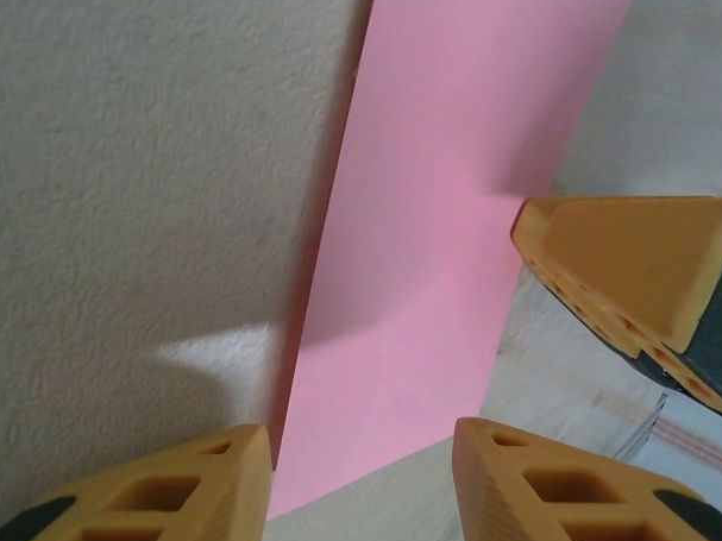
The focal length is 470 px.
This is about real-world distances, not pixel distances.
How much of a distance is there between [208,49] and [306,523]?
123 mm

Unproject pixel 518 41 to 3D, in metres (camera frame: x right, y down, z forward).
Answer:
(0.040, -0.058, 0.117)

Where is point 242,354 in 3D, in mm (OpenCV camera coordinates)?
(-24, 17, 92)

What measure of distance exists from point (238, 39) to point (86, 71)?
0.87 inches

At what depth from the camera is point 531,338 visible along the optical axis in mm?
200

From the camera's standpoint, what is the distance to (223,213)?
78 millimetres

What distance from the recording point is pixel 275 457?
11.1 cm

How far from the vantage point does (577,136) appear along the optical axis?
0.16 m

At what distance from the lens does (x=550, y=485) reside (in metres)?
0.07

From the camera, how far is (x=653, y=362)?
155mm

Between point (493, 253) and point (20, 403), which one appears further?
point (493, 253)

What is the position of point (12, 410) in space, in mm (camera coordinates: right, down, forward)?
(-51, 21, 66)

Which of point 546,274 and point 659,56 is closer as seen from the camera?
point 546,274

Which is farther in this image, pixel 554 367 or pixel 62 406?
pixel 554 367

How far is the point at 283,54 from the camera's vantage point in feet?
0.25

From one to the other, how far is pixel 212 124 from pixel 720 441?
78.0 centimetres

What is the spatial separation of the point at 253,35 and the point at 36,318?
0.172 ft

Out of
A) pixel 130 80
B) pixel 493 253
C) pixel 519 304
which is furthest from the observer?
pixel 519 304

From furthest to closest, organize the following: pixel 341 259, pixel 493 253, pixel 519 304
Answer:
pixel 519 304 → pixel 493 253 → pixel 341 259

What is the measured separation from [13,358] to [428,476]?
15.3 cm

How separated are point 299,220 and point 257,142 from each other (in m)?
0.02

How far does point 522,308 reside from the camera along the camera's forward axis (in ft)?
0.60

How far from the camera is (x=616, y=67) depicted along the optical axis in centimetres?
16.1
